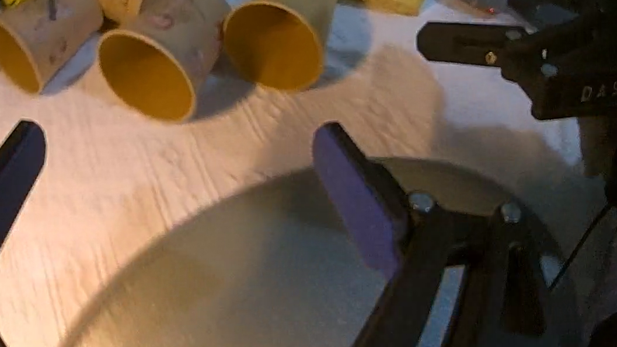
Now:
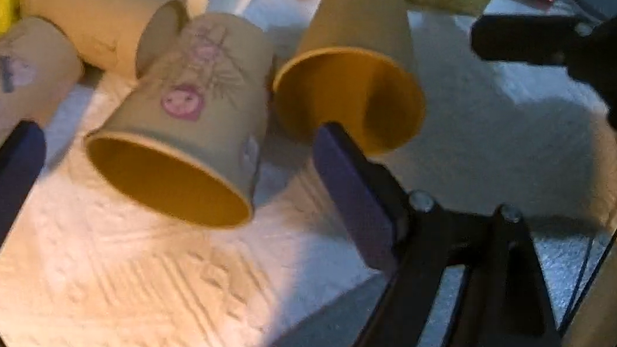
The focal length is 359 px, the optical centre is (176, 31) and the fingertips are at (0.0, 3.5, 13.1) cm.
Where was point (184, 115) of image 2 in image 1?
[160, 26]
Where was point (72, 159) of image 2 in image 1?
[86, 78]
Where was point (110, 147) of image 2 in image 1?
[113, 41]
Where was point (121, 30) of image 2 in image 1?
out of view
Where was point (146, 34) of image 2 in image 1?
out of view
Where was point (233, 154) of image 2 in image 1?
[186, 51]
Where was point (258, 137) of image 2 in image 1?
[206, 55]
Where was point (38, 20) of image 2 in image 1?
out of view
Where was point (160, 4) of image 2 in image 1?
out of view
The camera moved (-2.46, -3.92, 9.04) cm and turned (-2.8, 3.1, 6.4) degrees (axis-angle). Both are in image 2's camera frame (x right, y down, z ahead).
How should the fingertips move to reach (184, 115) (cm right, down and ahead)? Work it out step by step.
In image 1: (160, 26)
Lens distortion: small
Without the rotation = (160, 26) rotated by (2.8, -3.1, -6.4) degrees = (139, 11)
Parallax in y = 11 − 115 = -104 px
Pixels from centre = 11 − 31 = -20 px
Depth = (focal length × move down − pixels from centre × move ahead) ÷ parallax = (359 × (-3.92) − (-20) × 9.04) ÷ (-104) = (-1407.28 − (-180.8)) ÷ (-104) = -1226.48 ÷ (-104) = 11.8 cm
Right of the camera = (x − centre x) × depth ÷ focal length = (184 − 176) × 11.8 ÷ 359 = 0.3 cm
Down from the camera = (y − centre y) × depth ÷ focal length = (115 − 31) × 11.8 ÷ 359 = 2.8 cm
Offset = (right, down, depth) − fingertips = (0.3, 2.8, 11.8) − (0.0, 3.5, 13.1) = (0.3, -0.7, -1.3) cm
Between the fingers? yes
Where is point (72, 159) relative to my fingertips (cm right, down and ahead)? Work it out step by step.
In image 1: (86, 78)
Lens distortion: too large to triangulate
Depth ≈ 18.8 cm
Right of the camera ≈ -5.9 cm
Down from the camera ≈ 7.3 cm
Offset = (right, down, depth) − fingertips = (-5.9, 7.3, 18.8) − (0.0, 3.5, 13.1) = (-5.9, 3.8, 5.7) cm
Between the fingers? no
